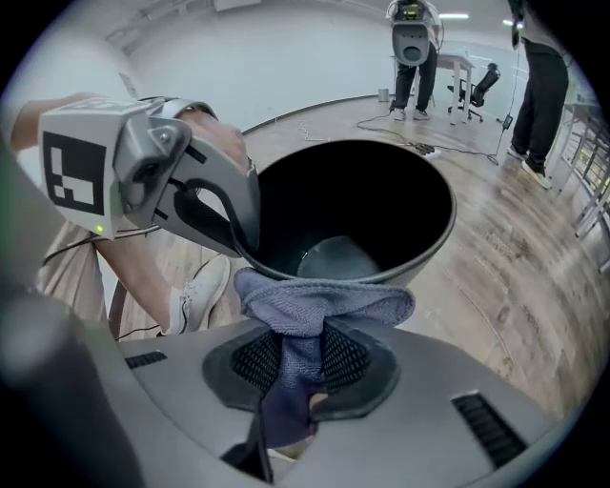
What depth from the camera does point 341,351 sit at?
2.69 inches

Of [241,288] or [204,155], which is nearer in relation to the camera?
[204,155]

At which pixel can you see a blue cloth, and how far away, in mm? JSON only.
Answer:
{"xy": [315, 306], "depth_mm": 87}

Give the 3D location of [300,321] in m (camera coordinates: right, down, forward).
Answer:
(-0.002, 0.049, 0.082)

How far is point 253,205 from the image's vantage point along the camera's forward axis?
0.113m

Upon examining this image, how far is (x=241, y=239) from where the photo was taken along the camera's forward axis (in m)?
0.131

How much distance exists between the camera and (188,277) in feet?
1.504

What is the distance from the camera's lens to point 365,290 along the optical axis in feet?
0.279

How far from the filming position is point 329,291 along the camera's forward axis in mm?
85

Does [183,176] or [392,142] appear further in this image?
[392,142]

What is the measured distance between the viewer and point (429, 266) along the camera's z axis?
0.274m

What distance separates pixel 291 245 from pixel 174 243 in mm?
822

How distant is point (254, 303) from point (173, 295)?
326 millimetres

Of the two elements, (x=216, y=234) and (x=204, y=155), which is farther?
(x=216, y=234)

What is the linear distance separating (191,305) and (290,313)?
1.114ft

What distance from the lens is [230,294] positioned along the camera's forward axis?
0.373 meters

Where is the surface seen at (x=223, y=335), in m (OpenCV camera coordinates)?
(-0.041, 0.048, 0.061)

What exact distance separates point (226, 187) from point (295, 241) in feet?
0.426

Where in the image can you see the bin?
(382, 206)
